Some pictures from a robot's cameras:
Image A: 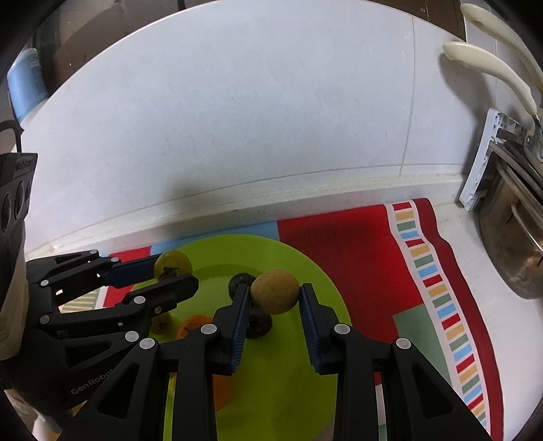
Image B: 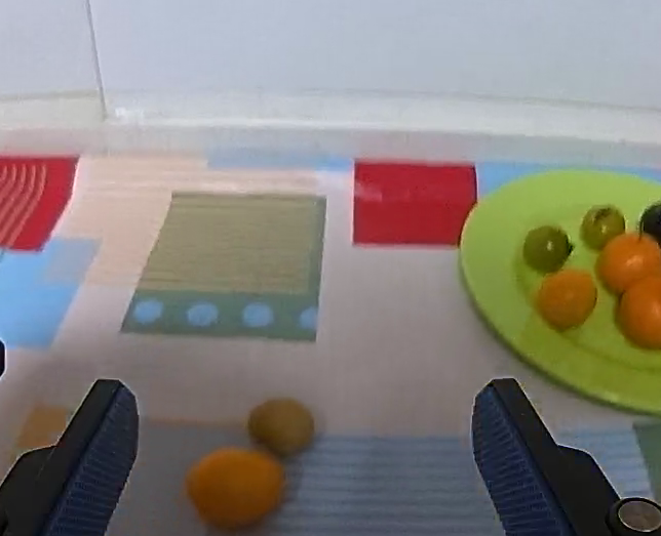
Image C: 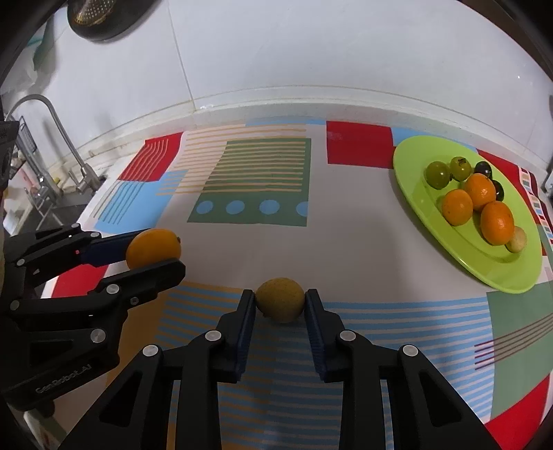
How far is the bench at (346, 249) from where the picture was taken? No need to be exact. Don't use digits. Fifteen centimetres
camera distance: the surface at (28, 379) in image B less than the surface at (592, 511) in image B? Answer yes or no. No
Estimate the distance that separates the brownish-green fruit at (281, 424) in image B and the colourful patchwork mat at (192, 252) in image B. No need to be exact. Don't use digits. Sixteen centimetres
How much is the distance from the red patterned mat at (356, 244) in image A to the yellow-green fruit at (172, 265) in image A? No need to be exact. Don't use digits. Seventeen centimetres
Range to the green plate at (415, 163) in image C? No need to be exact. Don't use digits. Eighteen centimetres
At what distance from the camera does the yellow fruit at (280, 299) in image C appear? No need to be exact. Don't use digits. Eleven centimetres
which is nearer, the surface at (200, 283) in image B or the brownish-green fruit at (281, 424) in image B The brownish-green fruit at (281, 424) in image B
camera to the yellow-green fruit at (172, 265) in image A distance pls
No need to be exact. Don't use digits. Thirteen centimetres
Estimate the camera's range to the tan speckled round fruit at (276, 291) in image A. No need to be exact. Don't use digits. Eleven centimetres
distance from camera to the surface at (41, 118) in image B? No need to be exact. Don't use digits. Forty-three centimetres
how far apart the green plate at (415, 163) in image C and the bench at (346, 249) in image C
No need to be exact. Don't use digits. Thirteen centimetres
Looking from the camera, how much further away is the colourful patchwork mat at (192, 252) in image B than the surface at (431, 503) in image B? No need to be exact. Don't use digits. Thirteen centimetres
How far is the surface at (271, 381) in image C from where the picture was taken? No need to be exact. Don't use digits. Ten centimetres
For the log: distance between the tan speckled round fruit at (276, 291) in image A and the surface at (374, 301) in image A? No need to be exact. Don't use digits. Eleven centimetres
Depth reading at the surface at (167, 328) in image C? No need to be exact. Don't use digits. Twelve centimetres
